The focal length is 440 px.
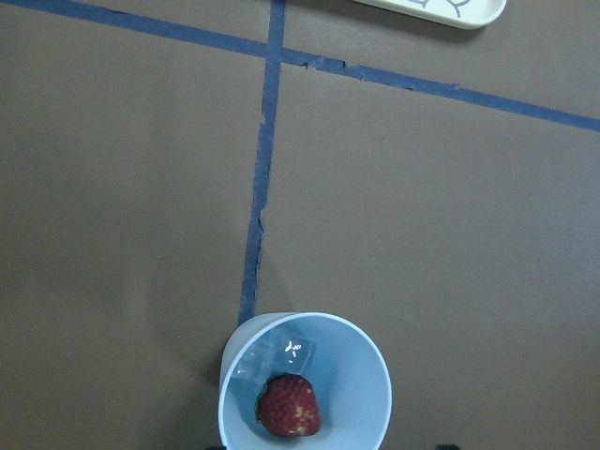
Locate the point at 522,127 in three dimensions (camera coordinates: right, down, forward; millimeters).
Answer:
(168, -76, 329)

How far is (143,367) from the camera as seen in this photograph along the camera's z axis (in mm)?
245

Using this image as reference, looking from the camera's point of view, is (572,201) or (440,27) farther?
(572,201)

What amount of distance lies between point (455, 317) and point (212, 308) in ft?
0.55

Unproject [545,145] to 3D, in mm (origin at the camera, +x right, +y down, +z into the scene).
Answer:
(188, -63, 334)

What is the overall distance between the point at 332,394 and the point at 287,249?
0.290 ft

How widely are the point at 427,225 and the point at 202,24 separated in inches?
7.67

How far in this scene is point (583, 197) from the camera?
34.2 cm

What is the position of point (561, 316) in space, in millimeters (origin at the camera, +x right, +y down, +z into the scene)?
(197, 67, 328)

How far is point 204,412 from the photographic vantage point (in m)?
0.25

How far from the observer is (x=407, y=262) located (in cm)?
29.6

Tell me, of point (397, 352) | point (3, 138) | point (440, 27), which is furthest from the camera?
point (440, 27)

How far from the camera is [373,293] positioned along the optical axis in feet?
0.94

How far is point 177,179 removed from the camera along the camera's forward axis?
0.26 metres

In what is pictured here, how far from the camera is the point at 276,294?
26.9 centimetres

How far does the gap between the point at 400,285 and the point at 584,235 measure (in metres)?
0.16

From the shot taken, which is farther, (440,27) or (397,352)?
(440,27)

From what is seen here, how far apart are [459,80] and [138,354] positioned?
0.28m

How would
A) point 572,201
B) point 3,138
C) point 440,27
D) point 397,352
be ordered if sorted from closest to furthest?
point 3,138 → point 397,352 → point 440,27 → point 572,201

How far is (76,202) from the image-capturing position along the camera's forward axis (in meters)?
0.24

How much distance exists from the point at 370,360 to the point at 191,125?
168 millimetres

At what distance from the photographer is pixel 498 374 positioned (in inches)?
12.20

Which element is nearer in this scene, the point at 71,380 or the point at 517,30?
the point at 71,380
